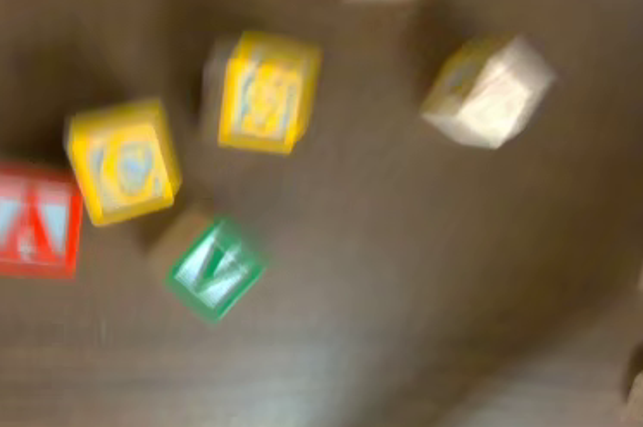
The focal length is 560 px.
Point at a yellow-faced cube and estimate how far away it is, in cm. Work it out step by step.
Position in the image: (118, 136)
Edges: (110, 110), (136, 215)
Size in pixels = sqrt((136 - 110)^2 + (215 - 110)^2) = 108 px
Real size ≈ 3.6 cm
Distance = focal length * real size / size in pixels = 560 * 3.6 / 108 = 18.7 cm
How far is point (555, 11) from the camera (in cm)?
27.8
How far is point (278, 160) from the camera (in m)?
0.242
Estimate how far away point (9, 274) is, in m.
0.211
